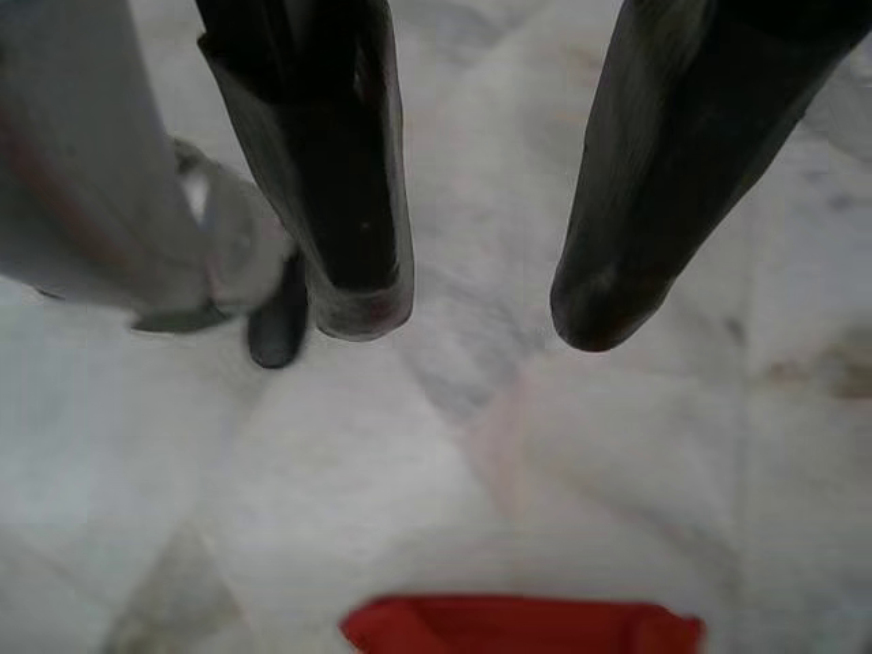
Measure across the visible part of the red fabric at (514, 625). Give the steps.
Physical span ≈ 39.2 cm
Edge pixels: (342, 625), (702, 625)
Span in pixels = 702 − 342 = 360 px
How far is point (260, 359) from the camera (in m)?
0.572
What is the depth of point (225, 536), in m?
0.578
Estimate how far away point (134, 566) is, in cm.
57.2
